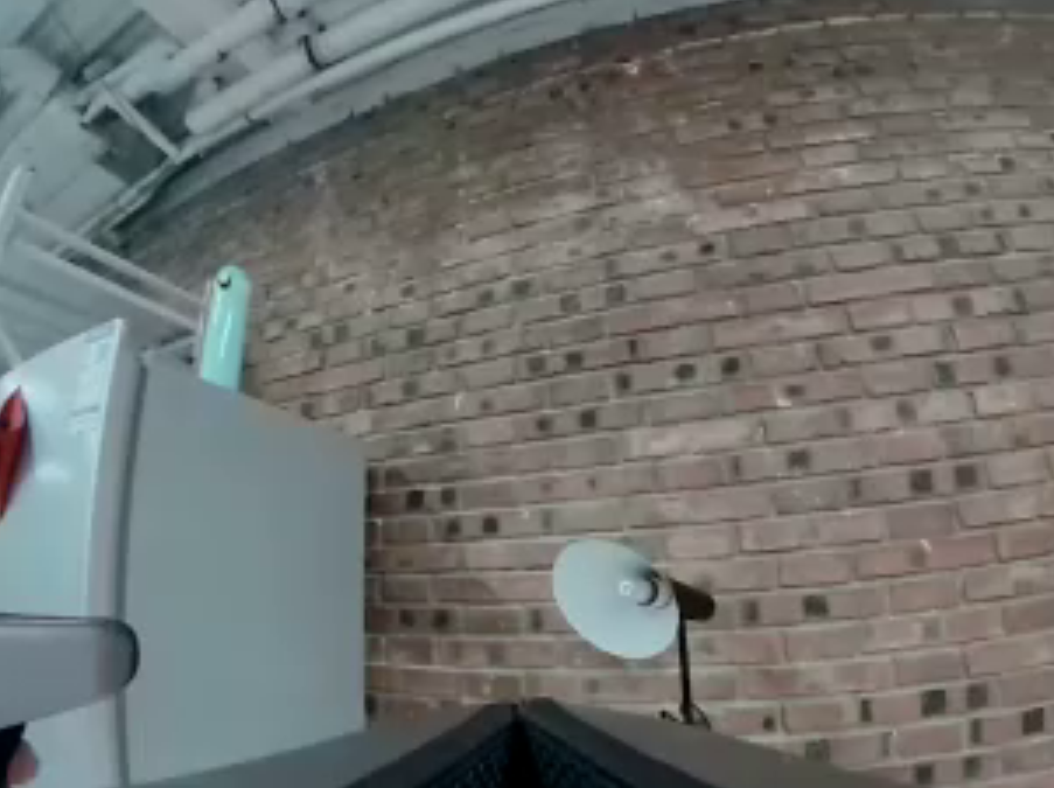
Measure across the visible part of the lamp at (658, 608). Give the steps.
Real size ≈ 10.6 cm
Endpoints: (620, 655), (680, 582)
Size in pixels = sqrt((680 - 620)^2 + (655 - 582)^2) = 94 px
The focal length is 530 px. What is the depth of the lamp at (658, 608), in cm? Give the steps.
Depth = focal length * real size / size in pixels = 530 * 10.6 / 94 = 59.8 cm
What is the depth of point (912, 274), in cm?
80.0
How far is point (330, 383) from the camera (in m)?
1.134
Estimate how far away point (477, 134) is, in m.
1.161
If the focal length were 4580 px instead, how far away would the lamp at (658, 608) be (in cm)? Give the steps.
Depth = focal length * real size / size in pixels = 4580 * 10.6 / 94 = 516.5 cm
